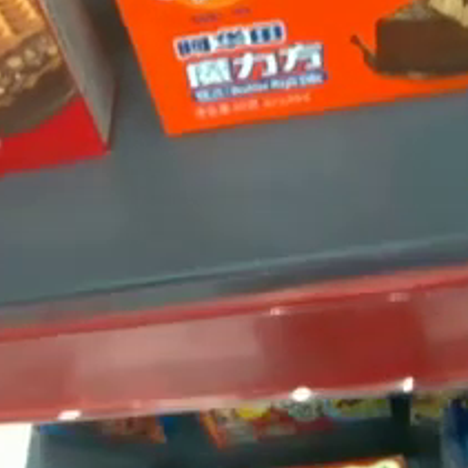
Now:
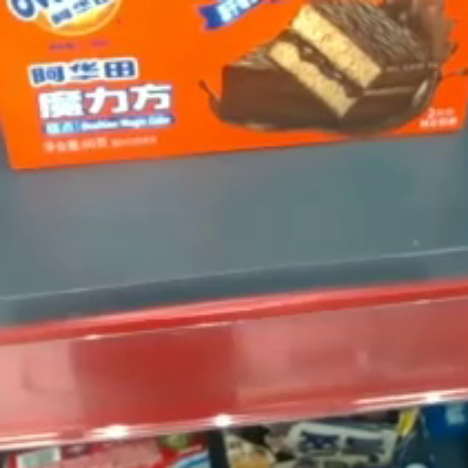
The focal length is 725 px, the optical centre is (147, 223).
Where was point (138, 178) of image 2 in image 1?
[291, 139]
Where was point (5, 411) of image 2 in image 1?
[177, 378]
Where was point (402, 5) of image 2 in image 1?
out of view
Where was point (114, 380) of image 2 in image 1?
[274, 352]
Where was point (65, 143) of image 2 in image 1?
[216, 108]
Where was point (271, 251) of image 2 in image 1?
[432, 220]
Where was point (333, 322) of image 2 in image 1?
out of view
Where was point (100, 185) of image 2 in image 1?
[253, 148]
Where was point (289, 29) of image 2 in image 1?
out of view
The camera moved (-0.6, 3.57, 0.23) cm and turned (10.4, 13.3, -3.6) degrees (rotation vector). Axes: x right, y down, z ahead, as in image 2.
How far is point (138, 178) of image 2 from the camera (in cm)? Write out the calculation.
Match in image 1: (291, 139)
Lens distortion: small
Corrected for the turn = (291, 139) rotated by (-10.4, -13.3, 3.6) degrees = (121, 276)
Shift in y = 276 - 178 = 98 px
Pixels from centre = 276 - 223 = 53 px
Depth = (focal length × move down - pixels from centre × move ahead) / shift = (725 × 3.57 - 53 × 0.23) / 98 = (2588.25 - 12.19) / 98 = 2576.06 / 98 = 26.3 cm
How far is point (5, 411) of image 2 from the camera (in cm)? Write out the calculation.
Match in image 1: (177, 378)
Lens distortion: small
Corrected for the turn = (177, 378) rotated by (-10.4, -13.3, 3.6) degrees = (-12, 524)
Shift in y = 524 - 411 = 113 px
Pixels from centre = 524 - 223 = 301 px
Depth = (focal length × move down - pixels from centre × move ahead) / shift = (725 × 3.57 - 301 × 0.23) / 113 = (2588.25 - 69.23) / 113 = 2519.02 / 113 = 22.3 cm
